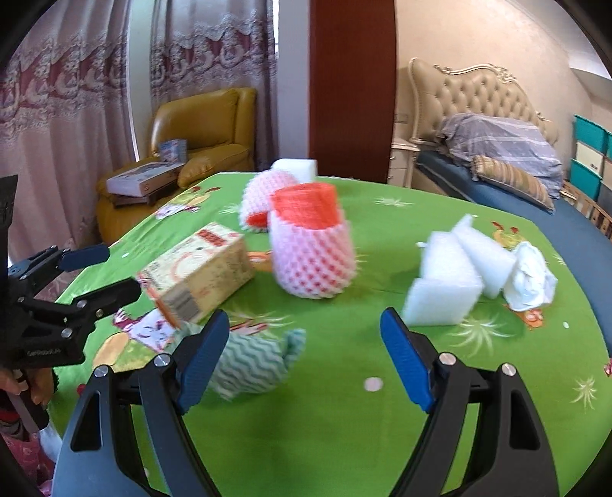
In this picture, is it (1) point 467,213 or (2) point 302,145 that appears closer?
(1) point 467,213

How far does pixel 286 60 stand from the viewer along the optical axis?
1113 mm

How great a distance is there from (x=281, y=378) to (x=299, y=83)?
1.55 m

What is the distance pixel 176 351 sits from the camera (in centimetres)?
7.9

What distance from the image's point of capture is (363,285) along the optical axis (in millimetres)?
231

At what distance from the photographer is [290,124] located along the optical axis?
4.477 ft

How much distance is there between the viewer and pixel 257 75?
4.354 feet

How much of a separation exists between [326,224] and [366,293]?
0.281ft

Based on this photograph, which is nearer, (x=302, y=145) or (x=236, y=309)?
(x=236, y=309)

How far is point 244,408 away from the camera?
134 mm

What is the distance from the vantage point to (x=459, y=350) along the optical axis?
0.16m

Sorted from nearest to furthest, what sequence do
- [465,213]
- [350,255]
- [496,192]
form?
1. [350,255]
2. [465,213]
3. [496,192]

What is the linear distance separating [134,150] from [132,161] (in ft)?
0.33

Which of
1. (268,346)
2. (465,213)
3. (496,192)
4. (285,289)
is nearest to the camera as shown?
(268,346)

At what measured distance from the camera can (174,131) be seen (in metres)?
1.31

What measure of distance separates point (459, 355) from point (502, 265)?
10.6 cm

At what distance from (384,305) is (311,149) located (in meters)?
0.63

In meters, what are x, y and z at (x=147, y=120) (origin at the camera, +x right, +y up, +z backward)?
(-1.272, 1.059, -1.366)

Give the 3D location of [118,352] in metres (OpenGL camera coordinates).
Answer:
(-0.178, -0.096, -0.156)

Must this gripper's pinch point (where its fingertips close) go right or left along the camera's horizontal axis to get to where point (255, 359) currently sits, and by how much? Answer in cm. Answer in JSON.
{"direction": "left", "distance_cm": 3.1}

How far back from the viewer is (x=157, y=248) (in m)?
0.29

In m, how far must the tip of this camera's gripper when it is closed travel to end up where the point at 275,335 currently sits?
0.07

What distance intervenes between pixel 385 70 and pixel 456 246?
2.132 feet

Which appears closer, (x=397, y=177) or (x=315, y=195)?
(x=315, y=195)

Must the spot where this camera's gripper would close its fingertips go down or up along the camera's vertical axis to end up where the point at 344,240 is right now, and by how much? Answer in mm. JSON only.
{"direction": "up", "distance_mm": 46}

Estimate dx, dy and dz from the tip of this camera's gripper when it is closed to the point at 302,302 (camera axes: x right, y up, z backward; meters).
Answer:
(-0.004, -0.011, -0.085)

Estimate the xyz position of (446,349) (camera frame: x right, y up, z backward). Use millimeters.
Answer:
(120, -83, -162)
